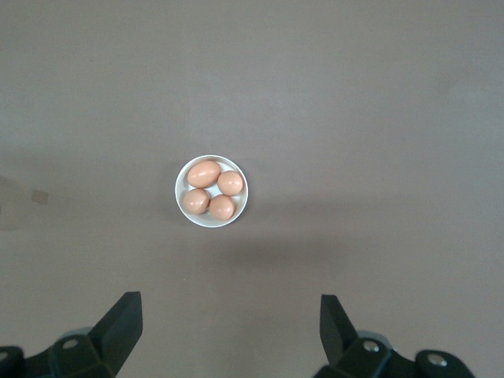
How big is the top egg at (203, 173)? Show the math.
Actual span: about 4.8 cm
Edge pixels: (197, 186), (210, 160)
Span in the image = sqrt((210 - 197)^2 + (186 - 160)^2) = 29 px
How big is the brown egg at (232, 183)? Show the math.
Actual span: about 4.2 cm
Edge pixels: (217, 183), (242, 183)
Span in the image = 242 - 217 = 25 px
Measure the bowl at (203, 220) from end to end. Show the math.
Actual span: about 12.0 cm
Edge pixels: (211, 155), (211, 227)
Span in the image = 227 - 155 = 72 px
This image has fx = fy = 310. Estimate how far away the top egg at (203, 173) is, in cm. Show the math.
Depth = focal length * actual span / span in the image = 310 * 4.8 / 29 = 51.3 cm
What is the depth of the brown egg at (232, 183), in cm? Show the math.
Depth = focal length * actual span / span in the image = 310 * 4.2 / 25 = 52.1 cm
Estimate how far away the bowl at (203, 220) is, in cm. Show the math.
Depth = focal length * actual span / span in the image = 310 * 12.0 / 72 = 51.7 cm
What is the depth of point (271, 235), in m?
0.553
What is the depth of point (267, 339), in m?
0.579
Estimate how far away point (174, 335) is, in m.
0.581
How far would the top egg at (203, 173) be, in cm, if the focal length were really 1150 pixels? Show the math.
Depth = focal length * actual span / span in the image = 1150 * 4.8 / 29 = 190.3 cm
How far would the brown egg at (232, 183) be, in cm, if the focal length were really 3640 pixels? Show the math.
Depth = focal length * actual span / span in the image = 3640 * 4.2 / 25 = 611.5 cm
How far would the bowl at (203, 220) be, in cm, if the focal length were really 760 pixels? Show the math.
Depth = focal length * actual span / span in the image = 760 * 12.0 / 72 = 126.7 cm
